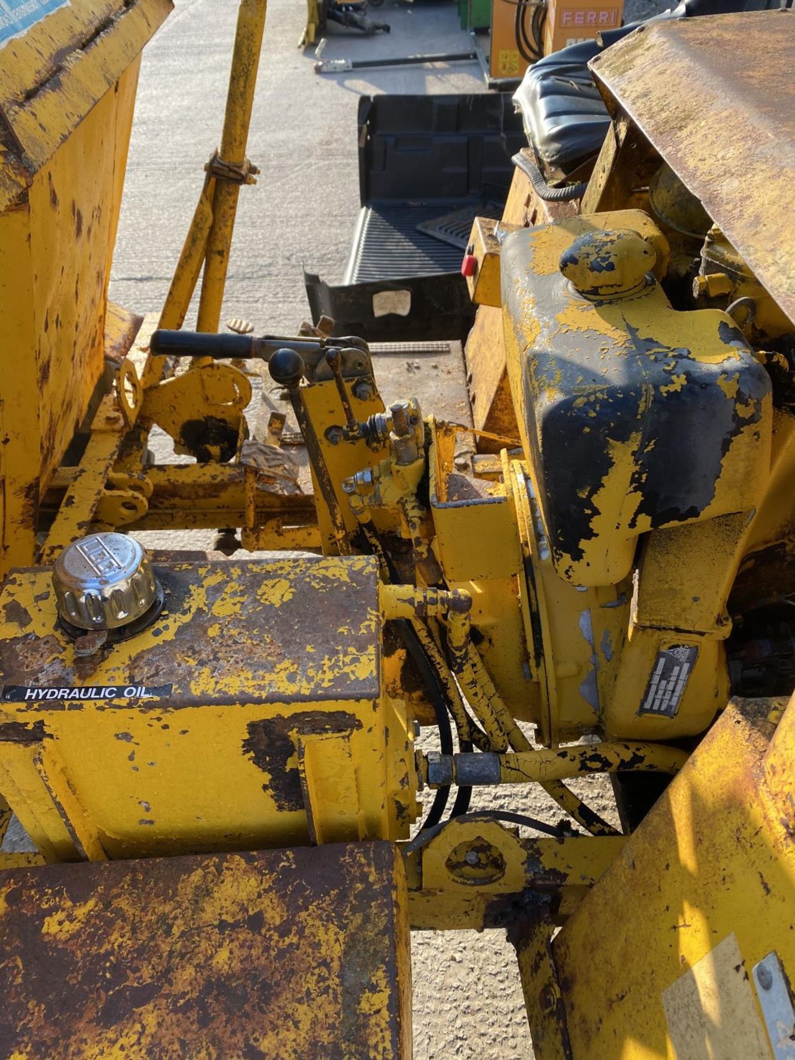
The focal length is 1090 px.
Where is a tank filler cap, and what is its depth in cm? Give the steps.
Location: (105, 584)
Edges: (52, 574), (162, 595)
Apparent size = √((162 - 52)² + (595 - 574)²) = 112 px
Real size ≈ 8.3 cm
Depth = focal length × real size / apparent size = 1090 × 8.3 / 112 = 80.8 cm
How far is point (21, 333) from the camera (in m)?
1.041
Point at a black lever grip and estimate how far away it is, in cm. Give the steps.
Location: (200, 344)
Edges: (149, 343), (252, 345)
Apparent size = √((252 - 149)² + (345 - 343)²) = 103 px
Real size ≈ 10.3 cm
Depth = focal length × real size / apparent size = 1090 × 10.3 / 103 = 109.0 cm
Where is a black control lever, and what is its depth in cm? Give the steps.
Location: (260, 348)
Edges: (149, 342), (368, 356)
Apparent size = √((368 - 149)² + (356 - 342)²) = 219 px
Real size ≈ 21.8 cm
Depth = focal length × real size / apparent size = 1090 × 21.8 / 219 = 108.5 cm
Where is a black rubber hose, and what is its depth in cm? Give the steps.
Location: (437, 709)
Edges: (409, 623), (437, 823)
Apparent size = √((437 - 409)² + (823 - 623)²) = 202 px
Real size ≈ 20.0 cm
Depth = focal length × real size / apparent size = 1090 × 20.0 / 202 = 107.9 cm
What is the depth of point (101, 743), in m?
0.804
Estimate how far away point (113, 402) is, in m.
1.431
